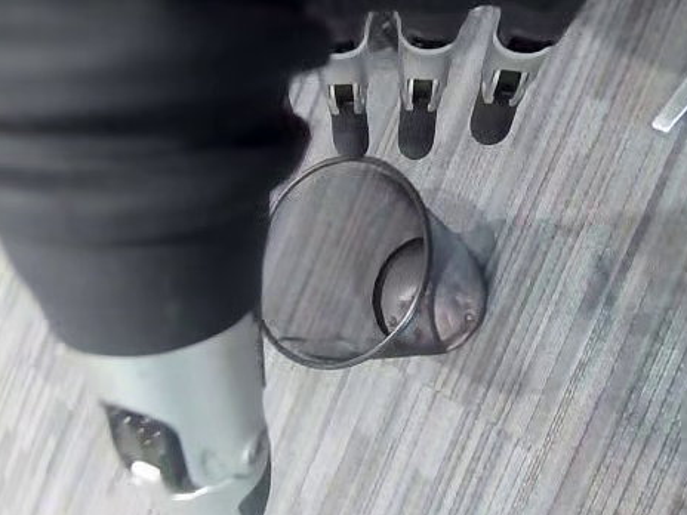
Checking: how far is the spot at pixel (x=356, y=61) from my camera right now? 15.5 cm, roughly.
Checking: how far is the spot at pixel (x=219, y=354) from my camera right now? 7.5 cm, roughly.
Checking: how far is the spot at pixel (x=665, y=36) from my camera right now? 56.2 cm, roughly.
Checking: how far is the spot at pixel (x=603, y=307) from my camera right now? 54.1 cm, roughly.
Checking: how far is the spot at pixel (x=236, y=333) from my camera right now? 7.6 cm, roughly.
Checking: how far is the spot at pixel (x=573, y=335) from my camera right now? 55.2 cm, roughly.
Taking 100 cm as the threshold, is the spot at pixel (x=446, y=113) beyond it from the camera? nope
